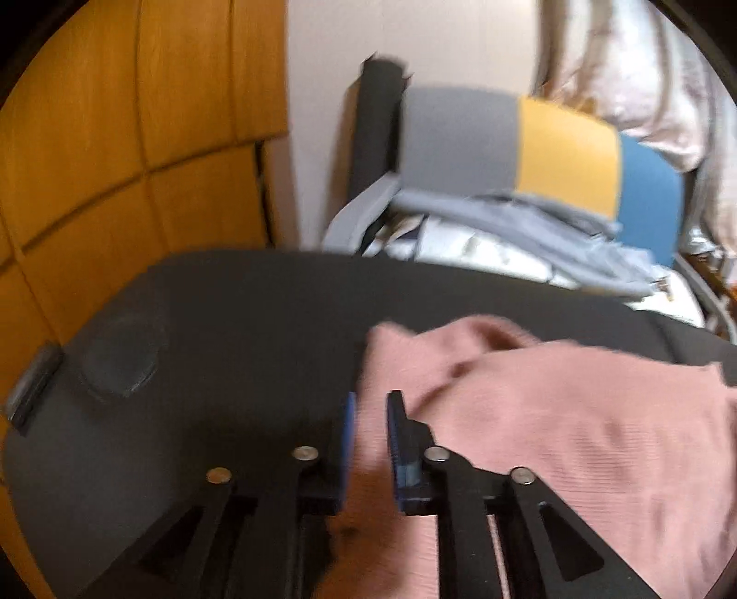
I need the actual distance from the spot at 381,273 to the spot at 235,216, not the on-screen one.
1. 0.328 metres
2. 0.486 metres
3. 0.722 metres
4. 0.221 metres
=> 3. 0.722 metres
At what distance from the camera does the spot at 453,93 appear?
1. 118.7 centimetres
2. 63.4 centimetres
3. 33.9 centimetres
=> 2. 63.4 centimetres
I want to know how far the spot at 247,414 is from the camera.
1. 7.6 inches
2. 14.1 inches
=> 1. 7.6 inches
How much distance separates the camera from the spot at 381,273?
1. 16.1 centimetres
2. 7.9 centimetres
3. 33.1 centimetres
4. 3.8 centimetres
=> 3. 33.1 centimetres
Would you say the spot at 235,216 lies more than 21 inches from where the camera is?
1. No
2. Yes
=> 2. Yes
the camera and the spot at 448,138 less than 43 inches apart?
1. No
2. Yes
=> 2. Yes
